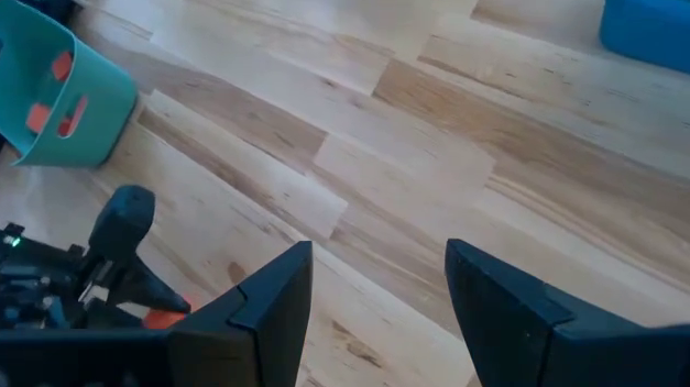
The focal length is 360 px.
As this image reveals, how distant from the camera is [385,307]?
0.275 m

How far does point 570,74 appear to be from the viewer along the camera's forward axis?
0.255 m

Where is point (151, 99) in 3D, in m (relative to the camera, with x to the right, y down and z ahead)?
(-0.222, -0.108, 0.409)

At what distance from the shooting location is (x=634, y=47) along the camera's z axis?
230 millimetres

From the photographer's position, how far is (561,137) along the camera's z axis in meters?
0.251

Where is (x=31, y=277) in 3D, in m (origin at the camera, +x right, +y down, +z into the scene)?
(-0.202, 0.054, 0.230)

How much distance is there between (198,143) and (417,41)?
23.8cm

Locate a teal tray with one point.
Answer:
(56, 99)

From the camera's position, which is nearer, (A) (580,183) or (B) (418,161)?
(A) (580,183)

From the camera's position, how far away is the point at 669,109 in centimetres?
23.1

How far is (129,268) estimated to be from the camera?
0.295 m

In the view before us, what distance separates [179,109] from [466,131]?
0.300m

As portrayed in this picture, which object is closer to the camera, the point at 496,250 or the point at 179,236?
the point at 496,250

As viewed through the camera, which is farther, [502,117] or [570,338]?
[502,117]

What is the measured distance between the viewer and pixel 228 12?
0.388 metres

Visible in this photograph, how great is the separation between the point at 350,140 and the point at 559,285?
0.191 meters

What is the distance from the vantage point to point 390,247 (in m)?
0.282

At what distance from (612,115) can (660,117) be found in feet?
0.089
